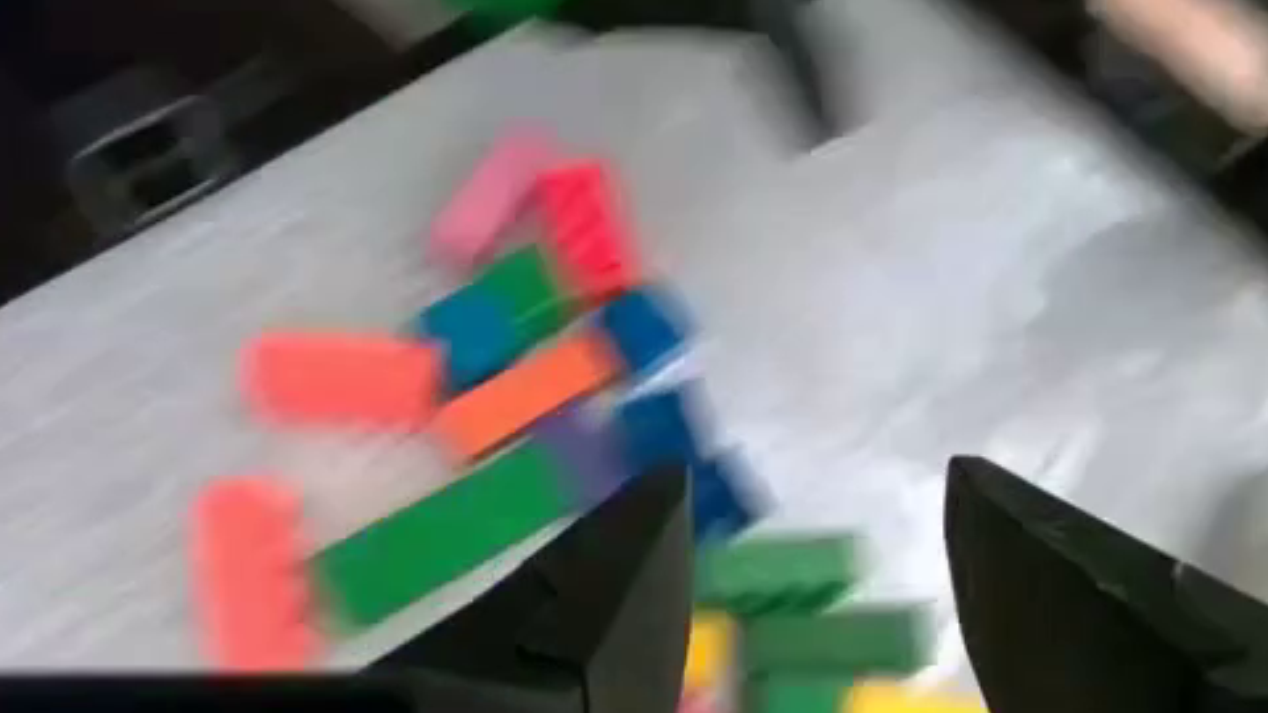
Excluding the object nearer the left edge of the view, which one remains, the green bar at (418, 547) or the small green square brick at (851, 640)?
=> the small green square brick
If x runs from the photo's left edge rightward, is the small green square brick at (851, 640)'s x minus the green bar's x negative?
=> no
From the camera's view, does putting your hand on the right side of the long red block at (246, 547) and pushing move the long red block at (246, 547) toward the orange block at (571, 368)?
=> no
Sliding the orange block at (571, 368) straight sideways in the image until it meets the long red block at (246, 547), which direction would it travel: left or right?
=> left
